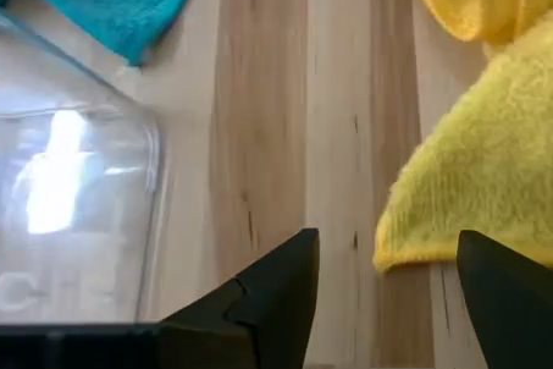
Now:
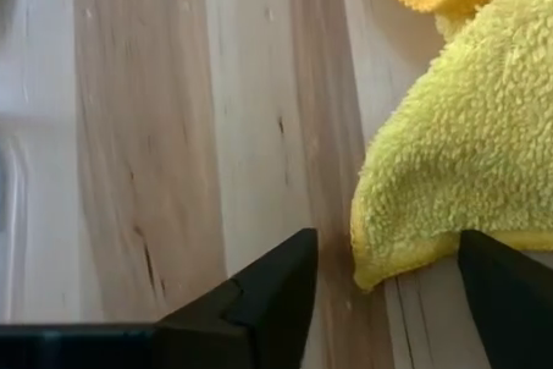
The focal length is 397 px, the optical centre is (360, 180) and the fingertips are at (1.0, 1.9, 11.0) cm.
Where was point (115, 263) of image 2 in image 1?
[227, 219]
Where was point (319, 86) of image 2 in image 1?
[388, 94]
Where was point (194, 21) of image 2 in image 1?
[298, 43]
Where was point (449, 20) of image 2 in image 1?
[492, 47]
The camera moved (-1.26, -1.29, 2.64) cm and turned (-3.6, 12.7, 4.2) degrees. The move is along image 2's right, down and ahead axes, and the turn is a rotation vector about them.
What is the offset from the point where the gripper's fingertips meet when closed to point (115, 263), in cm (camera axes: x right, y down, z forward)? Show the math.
In image 1: (227, 219)
Lens distortion: small
Corrected for the turn = (227, 219) rotated by (3.6, -12.7, -4.2) degrees = (123, 211)
Disparity in y = 211 - 263 = -52 px
Pixels from centre = 211 - 180 = 31 px
Depth = (focal length * move down - pixels from centre * move ahead) / disparity = (397 * (-1.29) - 31 * 2.64) / (-52) = (-512.13 - 81.84) / (-52) = -593.97 / (-52) = 11.4 cm
Right of the camera = (x - centre x) * depth / focal length = (115 - 360) * 11.4 / 397 = -7.0 cm
Down from the camera = (y - centre y) * depth / focal length = (263 - 180) * 11.4 / 397 = 2.4 cm
Offset = (right, down, depth) - fingertips = (-7.0, 2.4, 11.4) - (1.0, 1.9, 11.0) = (-8.0, 0.5, 0.4) cm
Between the fingers? no
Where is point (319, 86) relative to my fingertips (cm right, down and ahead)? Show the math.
In image 1: (388, 94)
Lens distortion: small
Corrected for the turn = (388, 94) rotated by (3.6, -12.7, -4.2) degrees = (292, 68)
Disparity in x = 292 - 319 = -27 px
Pixels from centre = 292 - 360 = -68 px
Depth = (focal length * move right - pixels from centre * move ahead) / disparity = (397 * (-1.26) - (-68) * 2.64) / (-27) = (-500.22 - (-179.52)) / (-27) = -320.7 / (-27) = 11.9 cm
Right of the camera = (x - centre x) * depth / focal length = (319 - 360) * 11.9 / 397 = -1.2 cm
Down from the camera = (y - centre y) * depth / focal length = (86 - 180) * 11.9 / 397 = -2.8 cm
Offset = (right, down, depth) - fingertips = (-1.2, -2.8, 11.9) - (1.0, 1.9, 11.0) = (-2.2, -4.7, 0.9) cm
Between the fingers? no
